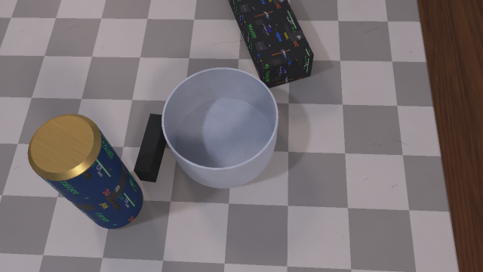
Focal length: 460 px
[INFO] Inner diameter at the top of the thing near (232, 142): 104 millimetres
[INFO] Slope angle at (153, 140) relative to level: 1°
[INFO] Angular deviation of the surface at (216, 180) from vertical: 2°
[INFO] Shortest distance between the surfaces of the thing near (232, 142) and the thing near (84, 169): 42 millimetres
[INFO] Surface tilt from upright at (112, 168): 0°
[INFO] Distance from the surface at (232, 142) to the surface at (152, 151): 82 millimetres
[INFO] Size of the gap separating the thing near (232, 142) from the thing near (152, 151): 5 millimetres
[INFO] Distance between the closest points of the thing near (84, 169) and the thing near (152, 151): 4 millimetres
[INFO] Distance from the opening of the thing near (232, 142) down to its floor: 51 millimetres
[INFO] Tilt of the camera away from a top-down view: 27°
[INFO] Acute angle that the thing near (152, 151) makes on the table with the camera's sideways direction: 80°
